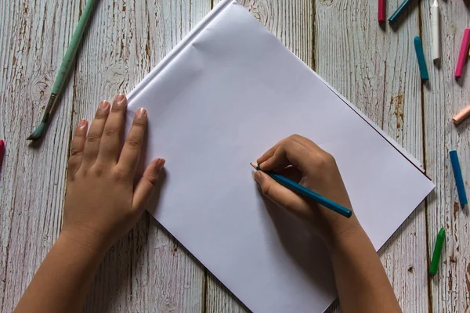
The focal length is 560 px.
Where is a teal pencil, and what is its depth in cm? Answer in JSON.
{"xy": [307, 192], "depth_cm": 50.3}
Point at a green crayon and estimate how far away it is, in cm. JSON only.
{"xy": [437, 251], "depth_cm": 56.4}
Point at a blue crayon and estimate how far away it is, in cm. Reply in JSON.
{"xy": [458, 178], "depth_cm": 56.9}
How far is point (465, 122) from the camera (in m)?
0.579
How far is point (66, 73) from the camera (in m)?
0.554
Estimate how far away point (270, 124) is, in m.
0.556
